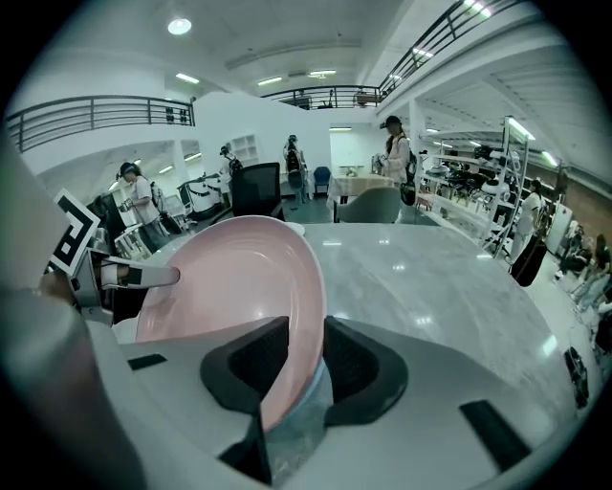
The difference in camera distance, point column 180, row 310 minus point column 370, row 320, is -47 mm.
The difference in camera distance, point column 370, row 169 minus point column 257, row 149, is 1904 mm.
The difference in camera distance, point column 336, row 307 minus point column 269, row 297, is 69 mm.
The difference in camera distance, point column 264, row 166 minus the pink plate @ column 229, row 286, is 992 mm.
